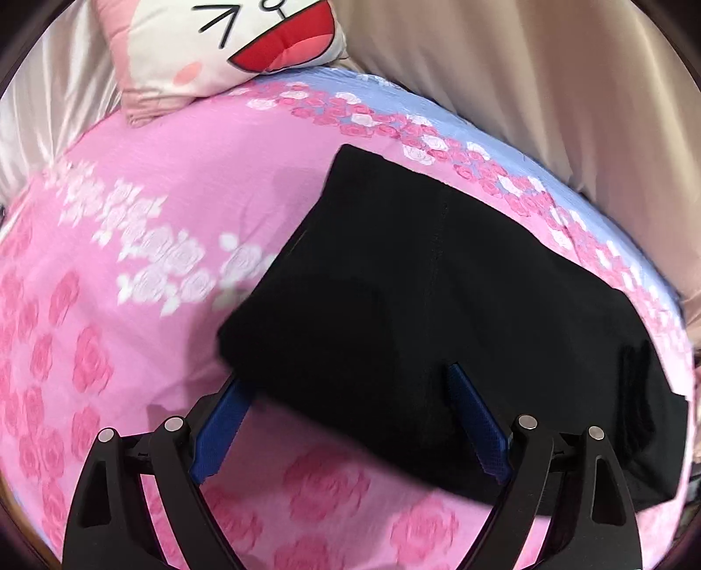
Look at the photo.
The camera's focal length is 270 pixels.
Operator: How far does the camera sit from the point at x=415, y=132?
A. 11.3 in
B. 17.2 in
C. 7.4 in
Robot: A. 11.3 in
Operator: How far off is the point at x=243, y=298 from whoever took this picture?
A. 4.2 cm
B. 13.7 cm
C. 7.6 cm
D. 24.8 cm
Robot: B. 13.7 cm
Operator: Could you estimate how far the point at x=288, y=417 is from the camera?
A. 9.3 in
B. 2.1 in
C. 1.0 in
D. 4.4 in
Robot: D. 4.4 in
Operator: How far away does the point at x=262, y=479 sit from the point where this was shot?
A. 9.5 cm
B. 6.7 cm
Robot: A. 9.5 cm
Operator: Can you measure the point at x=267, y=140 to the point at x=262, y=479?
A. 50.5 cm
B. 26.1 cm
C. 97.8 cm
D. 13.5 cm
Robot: B. 26.1 cm
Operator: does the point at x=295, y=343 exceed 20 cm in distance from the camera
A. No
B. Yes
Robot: A. No
